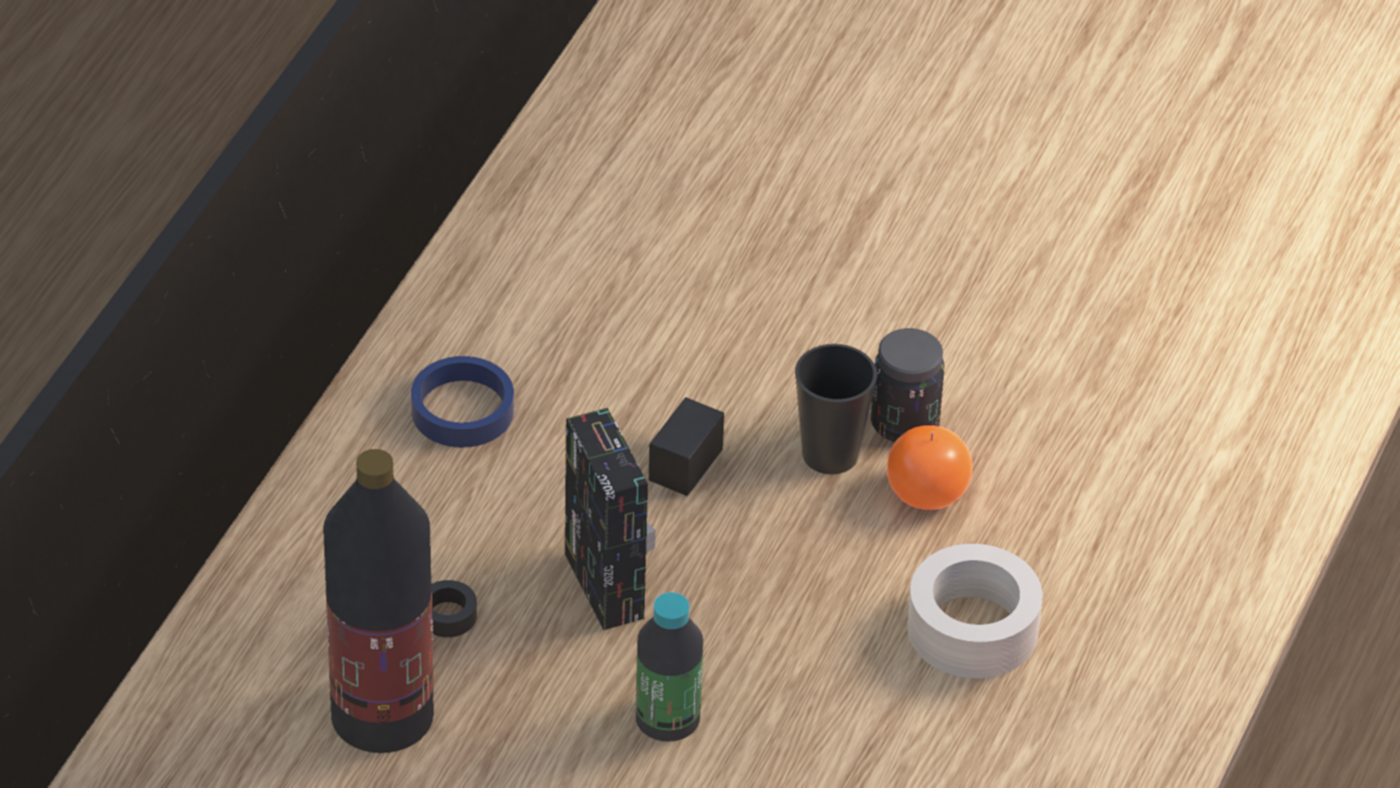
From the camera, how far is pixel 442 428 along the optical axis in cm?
436.9

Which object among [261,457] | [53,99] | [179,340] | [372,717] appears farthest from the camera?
[53,99]

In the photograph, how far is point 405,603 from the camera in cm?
400.5

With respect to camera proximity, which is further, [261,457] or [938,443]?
[261,457]

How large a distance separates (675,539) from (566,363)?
24.0cm

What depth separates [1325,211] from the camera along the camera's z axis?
463.2 cm

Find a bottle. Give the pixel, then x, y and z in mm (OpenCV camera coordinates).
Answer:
(669, 671), at (-26, 233, 4081)

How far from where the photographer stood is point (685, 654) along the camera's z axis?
407.6cm

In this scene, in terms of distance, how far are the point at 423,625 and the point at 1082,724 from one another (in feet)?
1.899

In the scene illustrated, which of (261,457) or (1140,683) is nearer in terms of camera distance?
(1140,683)

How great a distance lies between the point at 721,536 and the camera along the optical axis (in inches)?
169.88

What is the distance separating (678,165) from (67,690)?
0.783 meters

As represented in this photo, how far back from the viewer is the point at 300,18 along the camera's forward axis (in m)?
6.164

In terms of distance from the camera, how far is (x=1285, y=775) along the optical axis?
17.475ft

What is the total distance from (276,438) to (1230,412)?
921 millimetres

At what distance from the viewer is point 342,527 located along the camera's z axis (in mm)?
3965

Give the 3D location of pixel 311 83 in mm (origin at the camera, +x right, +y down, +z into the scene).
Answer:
(-357, -285, 4473)

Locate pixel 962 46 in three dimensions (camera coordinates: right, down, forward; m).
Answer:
(0.258, -0.342, 4.785)
